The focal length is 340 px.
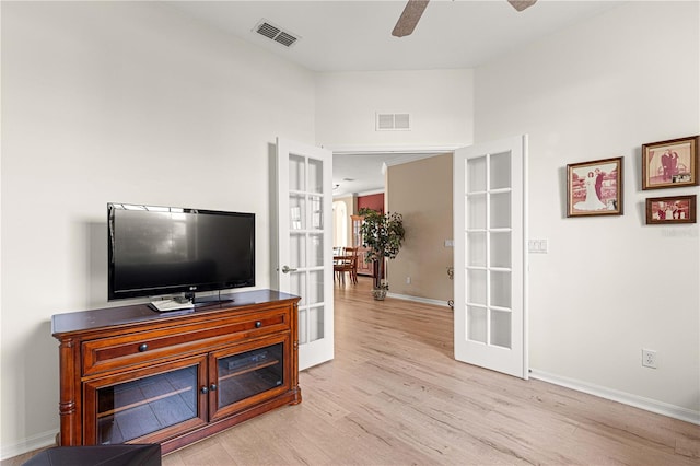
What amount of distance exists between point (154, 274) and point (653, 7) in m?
3.74

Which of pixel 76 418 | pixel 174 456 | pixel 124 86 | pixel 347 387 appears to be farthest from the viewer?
pixel 347 387

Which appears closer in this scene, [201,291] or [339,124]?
[201,291]

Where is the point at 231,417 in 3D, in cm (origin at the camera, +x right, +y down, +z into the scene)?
(-73, 113, 208)

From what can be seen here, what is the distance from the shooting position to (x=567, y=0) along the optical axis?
240 cm

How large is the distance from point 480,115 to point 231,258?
2642 millimetres

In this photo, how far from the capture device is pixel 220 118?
271 cm

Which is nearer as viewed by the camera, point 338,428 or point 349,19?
point 338,428

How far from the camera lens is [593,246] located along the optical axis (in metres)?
2.60

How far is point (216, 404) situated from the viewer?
6.62 feet

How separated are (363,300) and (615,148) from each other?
475 cm

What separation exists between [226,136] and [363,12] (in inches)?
55.6

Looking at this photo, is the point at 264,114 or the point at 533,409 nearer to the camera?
the point at 533,409

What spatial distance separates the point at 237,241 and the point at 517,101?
268 centimetres

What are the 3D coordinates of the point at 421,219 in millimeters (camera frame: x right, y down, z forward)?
(1348, -257, 6379)

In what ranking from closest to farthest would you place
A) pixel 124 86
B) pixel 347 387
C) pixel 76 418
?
1. pixel 76 418
2. pixel 124 86
3. pixel 347 387

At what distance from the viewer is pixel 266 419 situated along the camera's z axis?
87.4 inches

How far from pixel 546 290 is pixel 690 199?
111 cm

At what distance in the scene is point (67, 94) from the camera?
2.03 m

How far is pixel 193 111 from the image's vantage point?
255cm

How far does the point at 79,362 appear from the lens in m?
1.58

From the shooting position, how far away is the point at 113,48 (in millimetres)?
2193

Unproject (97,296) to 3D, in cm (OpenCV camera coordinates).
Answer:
(-157, 40, 211)
